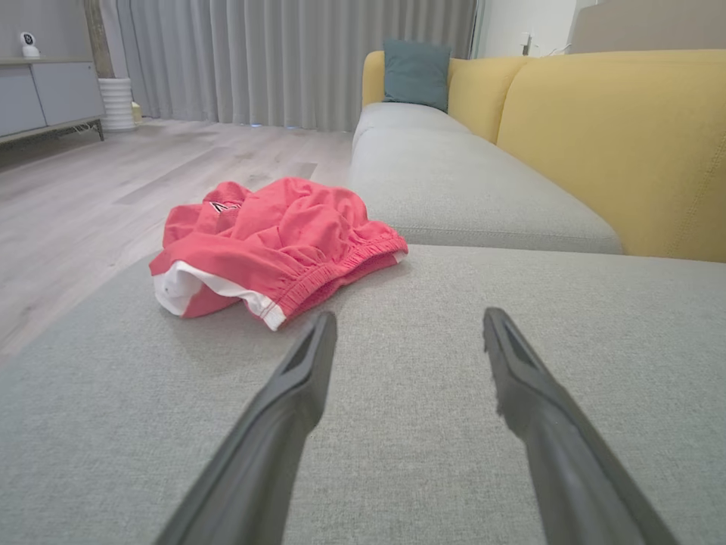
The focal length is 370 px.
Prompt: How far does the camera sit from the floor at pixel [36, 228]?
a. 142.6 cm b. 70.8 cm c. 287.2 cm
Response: a. 142.6 cm

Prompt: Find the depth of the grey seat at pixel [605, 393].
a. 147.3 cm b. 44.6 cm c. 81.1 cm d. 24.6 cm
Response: d. 24.6 cm

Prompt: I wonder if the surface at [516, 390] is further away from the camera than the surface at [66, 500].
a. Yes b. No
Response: b. No

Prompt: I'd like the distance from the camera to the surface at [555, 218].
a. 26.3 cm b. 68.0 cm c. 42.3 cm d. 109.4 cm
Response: b. 68.0 cm

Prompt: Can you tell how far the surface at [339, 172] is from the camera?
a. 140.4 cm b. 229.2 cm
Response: b. 229.2 cm

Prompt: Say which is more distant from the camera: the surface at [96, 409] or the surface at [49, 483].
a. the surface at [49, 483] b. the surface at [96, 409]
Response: b. the surface at [96, 409]

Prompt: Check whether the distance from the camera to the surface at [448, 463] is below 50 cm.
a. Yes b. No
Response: a. Yes

